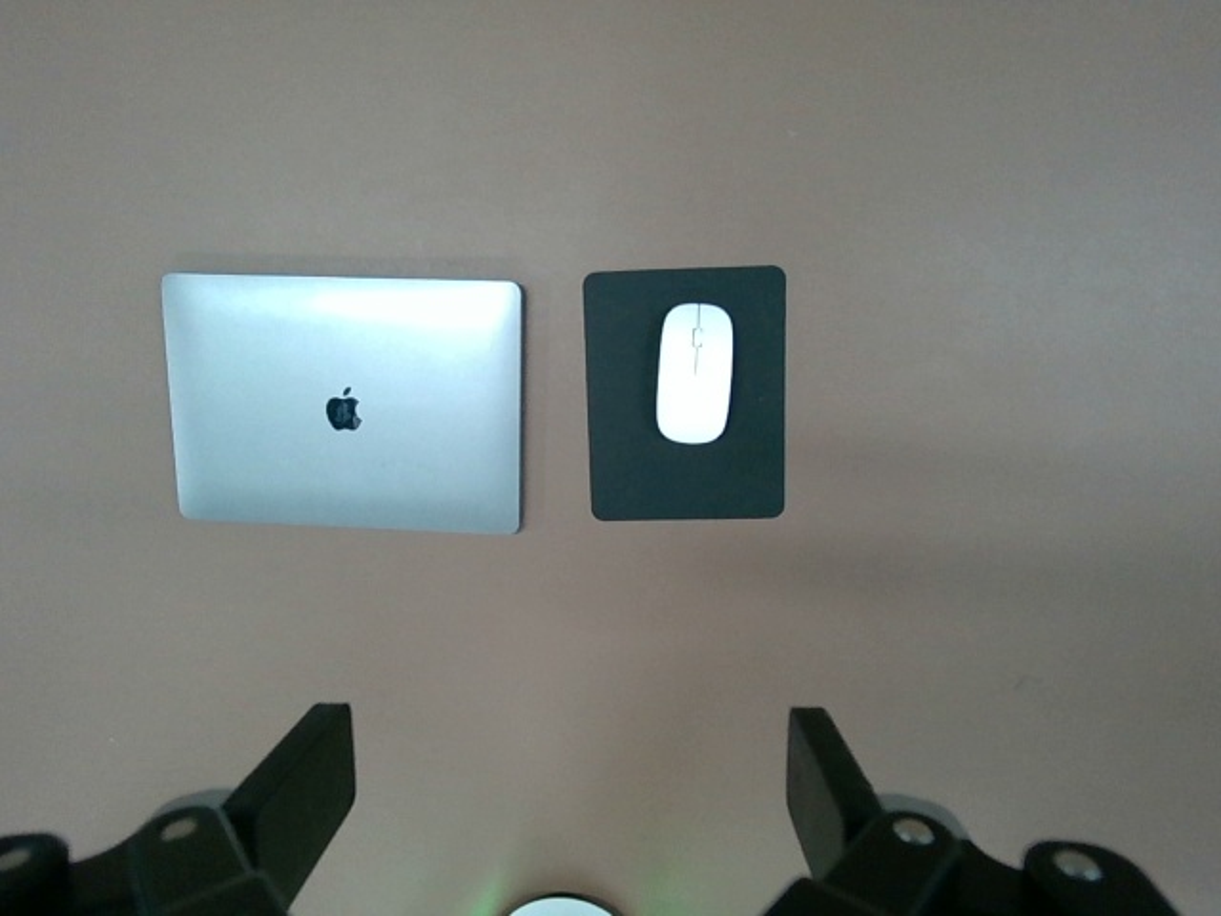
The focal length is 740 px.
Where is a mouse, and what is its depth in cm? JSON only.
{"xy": [697, 333], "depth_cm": 59.4}
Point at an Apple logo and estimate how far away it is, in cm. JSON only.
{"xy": [340, 409], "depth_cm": 62.1}
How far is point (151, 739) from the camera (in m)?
0.696
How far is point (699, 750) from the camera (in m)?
0.674
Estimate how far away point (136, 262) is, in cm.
61.7
